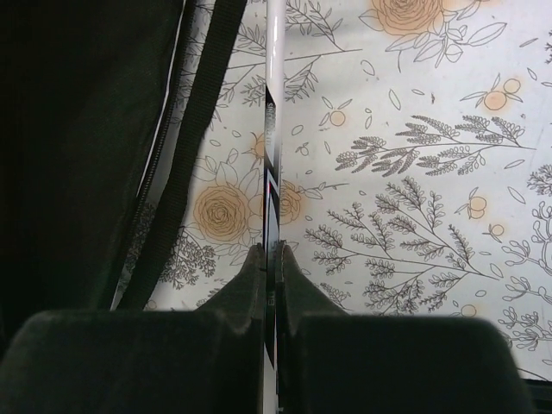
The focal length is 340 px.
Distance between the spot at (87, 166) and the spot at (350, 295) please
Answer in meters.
0.191 meters
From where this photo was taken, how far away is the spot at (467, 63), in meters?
0.190 meters
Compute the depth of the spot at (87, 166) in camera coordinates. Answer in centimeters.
21.6 centimeters
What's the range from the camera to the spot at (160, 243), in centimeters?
23.6 centimeters
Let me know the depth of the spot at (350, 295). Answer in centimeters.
22.6 centimeters
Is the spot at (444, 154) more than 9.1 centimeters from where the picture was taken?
yes
